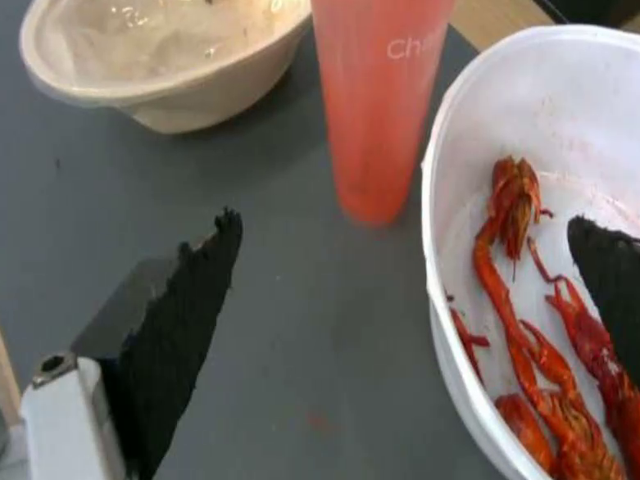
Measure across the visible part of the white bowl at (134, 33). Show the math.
Actual span: about 18.5 cm
Endpoints: (20, 33), (303, 33)
Span in the image = 303 - 20 = 283 px
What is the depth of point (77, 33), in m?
0.280
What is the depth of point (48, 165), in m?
0.306
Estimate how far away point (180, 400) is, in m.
0.088
